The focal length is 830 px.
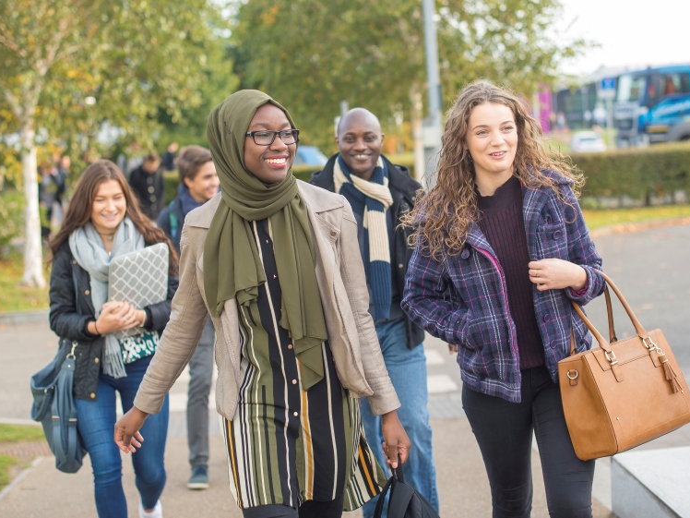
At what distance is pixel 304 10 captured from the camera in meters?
21.3

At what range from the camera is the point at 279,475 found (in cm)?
282

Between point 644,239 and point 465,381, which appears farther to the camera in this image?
point 644,239

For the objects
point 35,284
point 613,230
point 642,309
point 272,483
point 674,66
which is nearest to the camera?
point 272,483

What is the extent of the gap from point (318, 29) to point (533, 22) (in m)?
5.42

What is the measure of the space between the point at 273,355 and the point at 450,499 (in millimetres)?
2334

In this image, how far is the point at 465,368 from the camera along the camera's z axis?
321 centimetres

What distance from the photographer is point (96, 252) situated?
4161 mm

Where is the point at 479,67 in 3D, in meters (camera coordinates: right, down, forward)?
(3.37, -4.80, 20.79)

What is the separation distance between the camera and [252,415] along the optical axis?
2883mm

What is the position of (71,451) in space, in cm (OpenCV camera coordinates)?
(-131, 92, 394)

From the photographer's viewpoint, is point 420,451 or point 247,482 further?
point 420,451

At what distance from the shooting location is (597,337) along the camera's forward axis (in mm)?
2933

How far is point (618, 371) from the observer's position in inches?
114

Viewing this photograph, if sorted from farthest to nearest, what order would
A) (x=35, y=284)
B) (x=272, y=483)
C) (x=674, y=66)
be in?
(x=674, y=66)
(x=35, y=284)
(x=272, y=483)

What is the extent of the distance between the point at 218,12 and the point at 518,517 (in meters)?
17.2

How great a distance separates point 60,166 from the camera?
21.3m

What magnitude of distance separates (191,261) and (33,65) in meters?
12.2

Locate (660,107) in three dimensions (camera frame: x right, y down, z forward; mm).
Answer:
(12189, -5855, 32121)

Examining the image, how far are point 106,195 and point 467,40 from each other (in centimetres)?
1795

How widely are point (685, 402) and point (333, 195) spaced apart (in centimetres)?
148

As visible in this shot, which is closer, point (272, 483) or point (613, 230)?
point (272, 483)

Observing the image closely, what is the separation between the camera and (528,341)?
3087 mm
